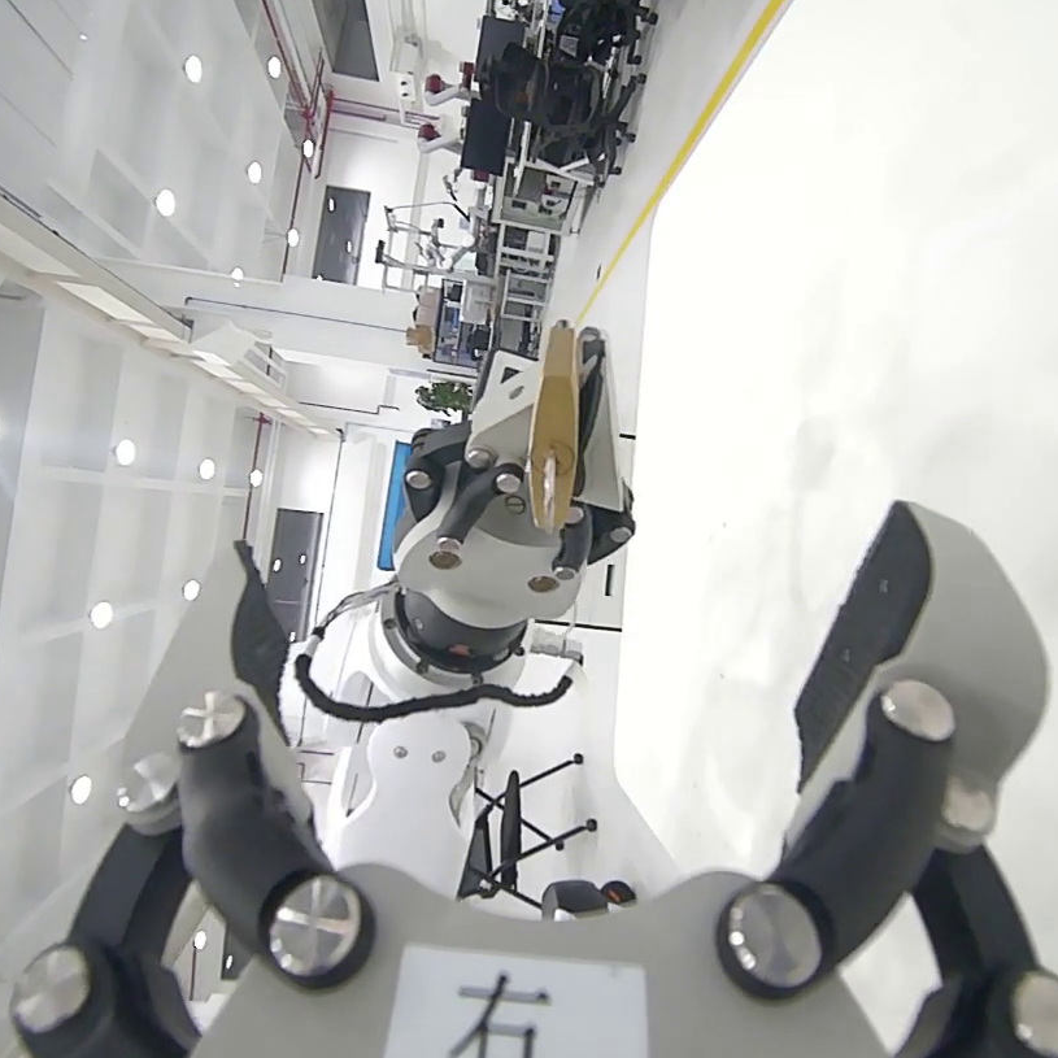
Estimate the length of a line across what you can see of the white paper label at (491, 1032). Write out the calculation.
Actual span: about 2.5 cm
Edges: (391, 1023), (649, 1047)
Apparent span = sqrt((649 - 391)^2 + (1047 - 1023)^2) = 259 px
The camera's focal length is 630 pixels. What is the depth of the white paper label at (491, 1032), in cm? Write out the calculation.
Distance = focal length * actual span / apparent span = 630 * 2.5 / 259 = 6.1 cm
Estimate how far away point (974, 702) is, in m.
0.082
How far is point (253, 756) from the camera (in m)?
0.084
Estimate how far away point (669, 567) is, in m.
0.554
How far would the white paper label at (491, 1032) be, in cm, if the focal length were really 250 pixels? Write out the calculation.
Distance = focal length * actual span / apparent span = 250 * 2.5 / 259 = 2.4 cm
